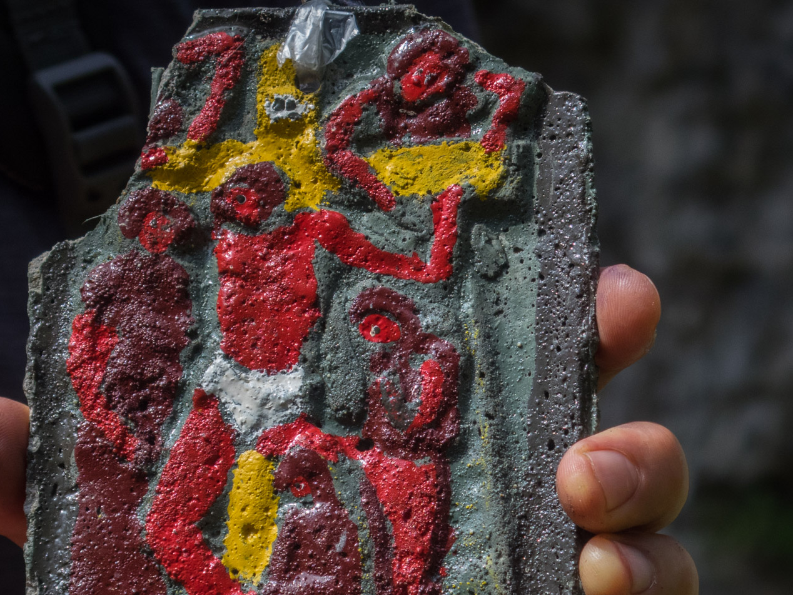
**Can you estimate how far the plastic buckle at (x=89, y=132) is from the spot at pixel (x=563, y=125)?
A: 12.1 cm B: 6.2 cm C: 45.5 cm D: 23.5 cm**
A: 12.1 cm

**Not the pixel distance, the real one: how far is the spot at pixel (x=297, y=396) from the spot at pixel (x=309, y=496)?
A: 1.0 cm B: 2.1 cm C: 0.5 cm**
B: 2.1 cm

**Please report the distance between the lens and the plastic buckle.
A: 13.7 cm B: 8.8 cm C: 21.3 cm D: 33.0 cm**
D: 33.0 cm

